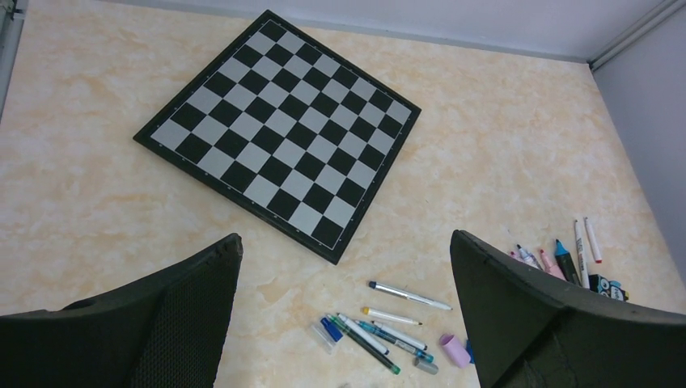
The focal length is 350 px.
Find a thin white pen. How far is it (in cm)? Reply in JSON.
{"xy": [377, 345], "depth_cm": 46.0}
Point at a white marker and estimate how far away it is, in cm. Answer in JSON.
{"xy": [589, 226], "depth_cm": 64.8}
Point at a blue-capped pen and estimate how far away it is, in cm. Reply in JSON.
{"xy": [367, 326], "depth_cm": 46.6}
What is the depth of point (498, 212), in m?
0.606
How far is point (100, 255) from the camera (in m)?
0.416
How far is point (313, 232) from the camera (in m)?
0.478
